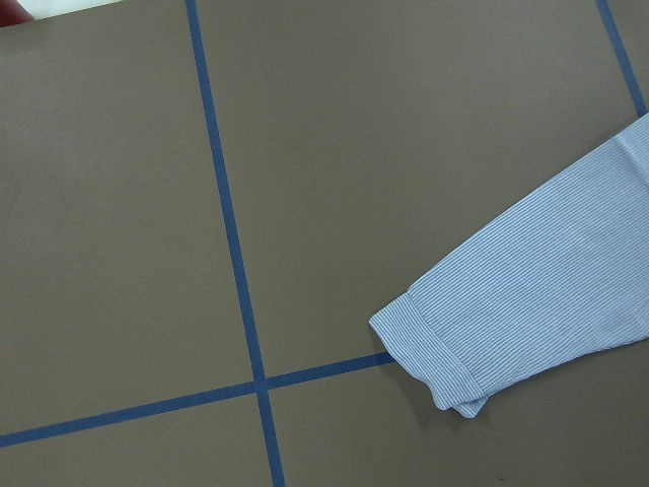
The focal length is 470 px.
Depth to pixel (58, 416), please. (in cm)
41.2 cm

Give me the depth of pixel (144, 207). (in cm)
44.2 cm

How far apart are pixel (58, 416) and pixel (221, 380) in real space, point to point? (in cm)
14.7 cm

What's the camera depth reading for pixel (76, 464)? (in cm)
40.5 cm

